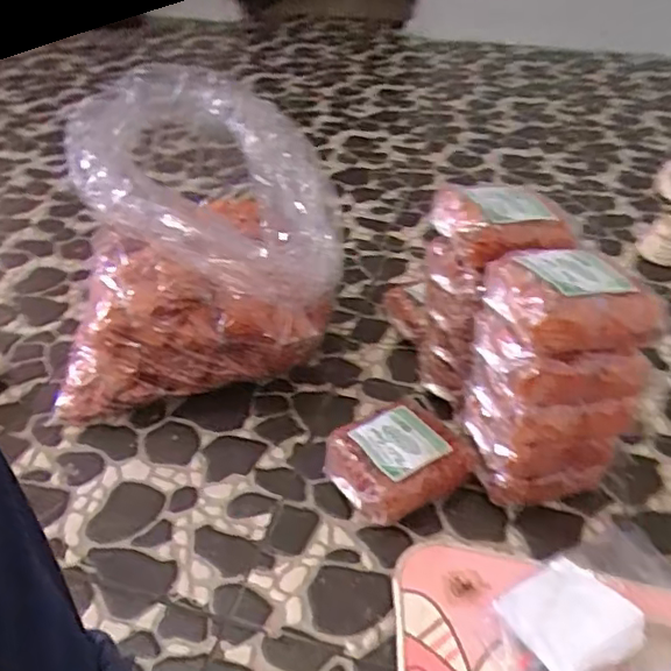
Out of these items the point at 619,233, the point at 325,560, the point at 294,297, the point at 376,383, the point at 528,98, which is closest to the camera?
the point at 325,560

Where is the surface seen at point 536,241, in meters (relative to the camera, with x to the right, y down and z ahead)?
(0.225, -0.105, 0.734)

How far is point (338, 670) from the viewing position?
0.625m

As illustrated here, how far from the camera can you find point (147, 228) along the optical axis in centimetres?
76.7

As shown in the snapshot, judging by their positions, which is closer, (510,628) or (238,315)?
(510,628)

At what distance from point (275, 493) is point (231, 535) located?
2.89 inches

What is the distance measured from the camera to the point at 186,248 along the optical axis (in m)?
0.795

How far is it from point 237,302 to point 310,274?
96 millimetres

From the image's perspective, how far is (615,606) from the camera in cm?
59.8

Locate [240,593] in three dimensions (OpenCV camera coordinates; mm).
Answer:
(-99, 269, 683)

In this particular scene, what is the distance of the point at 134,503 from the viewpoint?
761 mm

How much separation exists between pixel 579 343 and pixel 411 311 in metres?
0.364

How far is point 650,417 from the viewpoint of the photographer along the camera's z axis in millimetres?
885

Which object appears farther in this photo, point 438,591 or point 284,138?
point 284,138

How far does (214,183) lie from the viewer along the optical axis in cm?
129.1

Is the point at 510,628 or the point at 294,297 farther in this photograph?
the point at 294,297

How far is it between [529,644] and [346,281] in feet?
2.051

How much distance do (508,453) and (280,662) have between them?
12.50 inches

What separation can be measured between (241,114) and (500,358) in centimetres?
47.9

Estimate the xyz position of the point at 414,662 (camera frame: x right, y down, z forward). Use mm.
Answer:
(72, 297, 595)

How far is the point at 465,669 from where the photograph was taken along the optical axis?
587 millimetres

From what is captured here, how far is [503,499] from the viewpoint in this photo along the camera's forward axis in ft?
2.479

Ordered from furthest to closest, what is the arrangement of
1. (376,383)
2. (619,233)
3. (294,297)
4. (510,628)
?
1. (619,233)
2. (376,383)
3. (294,297)
4. (510,628)
